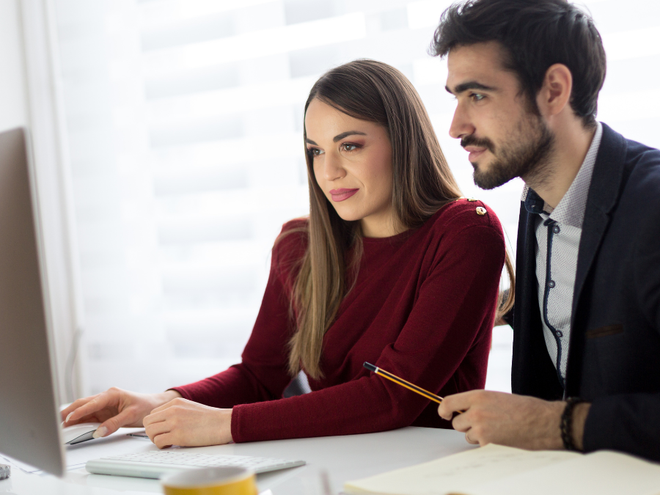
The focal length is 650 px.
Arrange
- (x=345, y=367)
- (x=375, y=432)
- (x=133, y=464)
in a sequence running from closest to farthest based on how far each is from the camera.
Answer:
(x=133, y=464), (x=375, y=432), (x=345, y=367)

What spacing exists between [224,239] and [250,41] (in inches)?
30.2

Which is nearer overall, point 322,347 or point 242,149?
point 322,347

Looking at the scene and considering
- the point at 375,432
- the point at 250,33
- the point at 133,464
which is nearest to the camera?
the point at 133,464

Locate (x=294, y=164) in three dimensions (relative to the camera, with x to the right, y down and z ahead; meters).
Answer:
(-0.13, -0.31, 2.43)

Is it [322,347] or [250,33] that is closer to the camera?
[322,347]

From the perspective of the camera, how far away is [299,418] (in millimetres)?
1159

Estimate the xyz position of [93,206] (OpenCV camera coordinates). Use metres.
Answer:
(-1.03, -0.18, 2.84)

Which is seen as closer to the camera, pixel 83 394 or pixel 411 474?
pixel 411 474

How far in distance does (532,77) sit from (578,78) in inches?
3.5

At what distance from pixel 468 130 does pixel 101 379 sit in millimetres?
2191

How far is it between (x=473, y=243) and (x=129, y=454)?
2.47 feet

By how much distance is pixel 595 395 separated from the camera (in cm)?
107

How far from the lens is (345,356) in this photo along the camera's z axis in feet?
5.03

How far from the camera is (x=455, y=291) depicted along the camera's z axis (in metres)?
1.29

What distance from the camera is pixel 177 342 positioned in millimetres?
2681

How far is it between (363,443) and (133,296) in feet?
6.30

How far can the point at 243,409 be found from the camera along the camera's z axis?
1.16 m

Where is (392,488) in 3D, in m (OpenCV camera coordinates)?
(0.07, 0.28, 0.75)

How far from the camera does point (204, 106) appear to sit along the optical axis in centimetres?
258

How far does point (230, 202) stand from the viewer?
2.56 metres

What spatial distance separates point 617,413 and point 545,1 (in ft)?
2.45

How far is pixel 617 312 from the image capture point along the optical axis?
3.32ft
